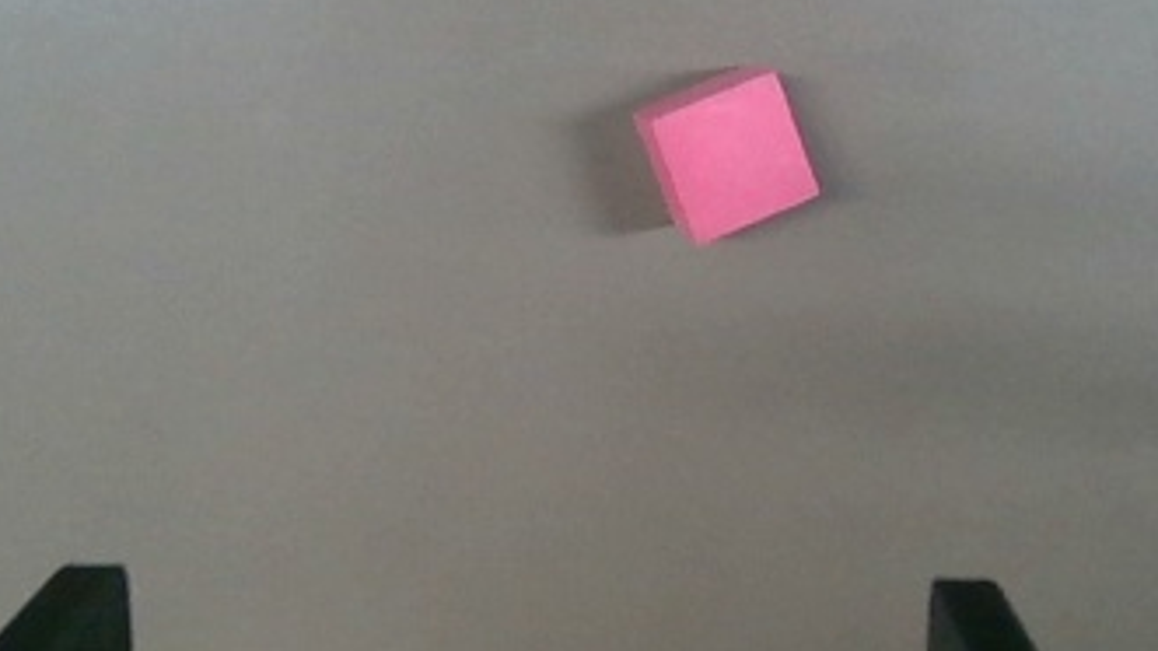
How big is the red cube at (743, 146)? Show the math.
Actual span ≈ 6.4 cm
Edge pixels: (657, 180), (794, 127)
Apparent span = √((794 − 657)² + (180 − 127)²) = 147 px
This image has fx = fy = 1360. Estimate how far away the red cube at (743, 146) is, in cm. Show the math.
Depth = focal length × actual span ÷ apparent span = 1360 × 6.4 ÷ 147 = 59.2 cm
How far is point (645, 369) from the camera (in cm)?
65.6
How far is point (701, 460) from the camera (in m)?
0.663
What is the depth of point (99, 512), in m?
0.634
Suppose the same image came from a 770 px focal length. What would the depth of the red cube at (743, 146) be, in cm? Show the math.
Depth = focal length × actual span ÷ apparent span = 770 × 6.4 ÷ 147 = 33.5 cm
